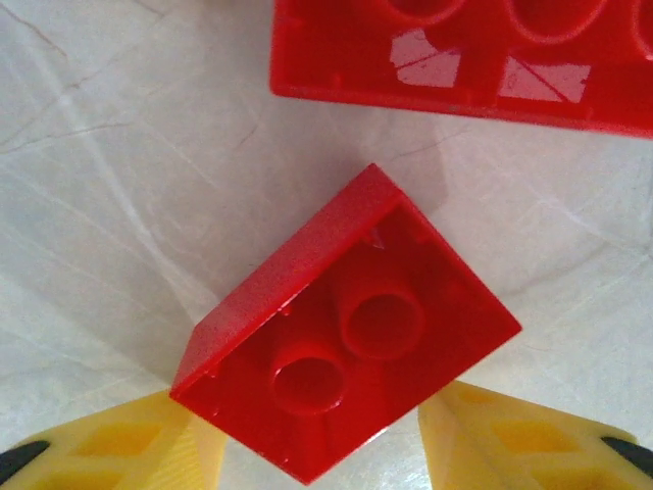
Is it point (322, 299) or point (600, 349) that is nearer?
point (322, 299)

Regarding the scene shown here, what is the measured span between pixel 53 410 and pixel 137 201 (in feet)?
0.185

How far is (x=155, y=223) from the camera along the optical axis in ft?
0.246

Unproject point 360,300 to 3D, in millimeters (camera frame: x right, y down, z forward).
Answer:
(6, 8, 62)

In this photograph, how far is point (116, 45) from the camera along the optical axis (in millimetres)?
63

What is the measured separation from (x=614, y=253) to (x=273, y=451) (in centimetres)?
8.1

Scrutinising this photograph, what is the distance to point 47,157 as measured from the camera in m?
0.069

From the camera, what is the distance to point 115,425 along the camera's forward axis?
0.228 feet

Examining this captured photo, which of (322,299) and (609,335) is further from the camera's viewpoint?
(609,335)

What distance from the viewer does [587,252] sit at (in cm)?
8.4

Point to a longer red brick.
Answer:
(459, 51)

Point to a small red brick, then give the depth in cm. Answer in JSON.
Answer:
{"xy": [347, 357], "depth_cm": 6.7}

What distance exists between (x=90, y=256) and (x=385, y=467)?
0.089 metres

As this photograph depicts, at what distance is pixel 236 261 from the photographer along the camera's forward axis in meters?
0.079

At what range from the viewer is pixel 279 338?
66 mm

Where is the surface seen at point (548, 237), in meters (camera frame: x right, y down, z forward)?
(0.047, -0.002, 0.082)

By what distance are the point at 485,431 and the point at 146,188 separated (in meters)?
0.072

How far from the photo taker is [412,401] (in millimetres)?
69

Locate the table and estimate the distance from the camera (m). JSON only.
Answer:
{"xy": [102, 204], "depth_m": 0.073}

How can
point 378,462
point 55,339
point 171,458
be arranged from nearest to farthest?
point 171,458 < point 55,339 < point 378,462
